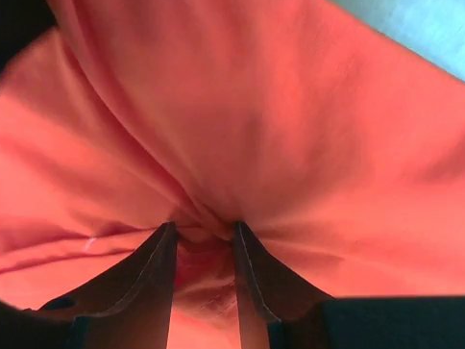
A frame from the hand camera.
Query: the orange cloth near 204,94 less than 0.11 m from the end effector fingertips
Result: Yes
